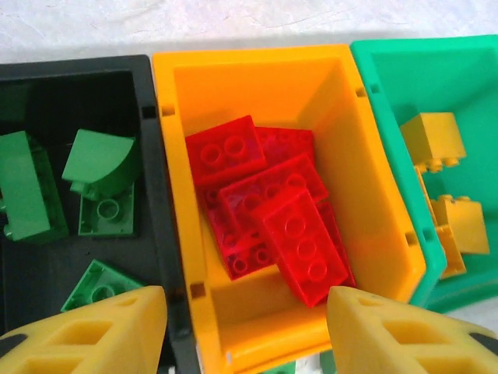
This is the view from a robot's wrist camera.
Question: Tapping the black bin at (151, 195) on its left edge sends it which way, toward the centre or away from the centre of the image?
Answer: toward the centre

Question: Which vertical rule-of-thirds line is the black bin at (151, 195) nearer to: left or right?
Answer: left

